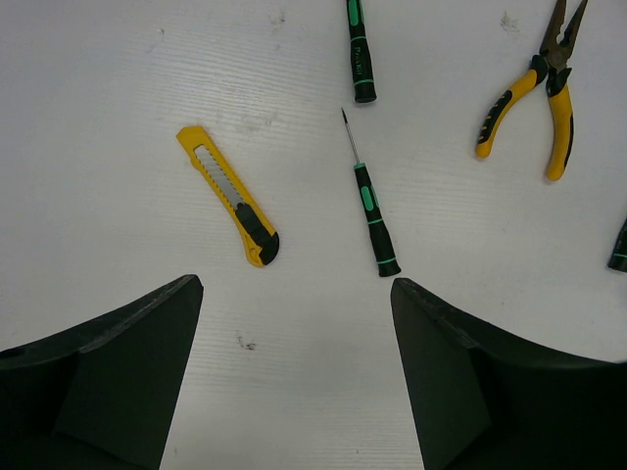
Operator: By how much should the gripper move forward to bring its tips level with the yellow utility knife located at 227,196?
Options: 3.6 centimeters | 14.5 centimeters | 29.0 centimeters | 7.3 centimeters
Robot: 14.5 centimeters
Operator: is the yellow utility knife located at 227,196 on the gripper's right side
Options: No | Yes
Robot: No
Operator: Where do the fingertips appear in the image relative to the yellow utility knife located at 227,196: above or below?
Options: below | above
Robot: below
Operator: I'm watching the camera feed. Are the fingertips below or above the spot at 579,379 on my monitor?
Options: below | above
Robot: above
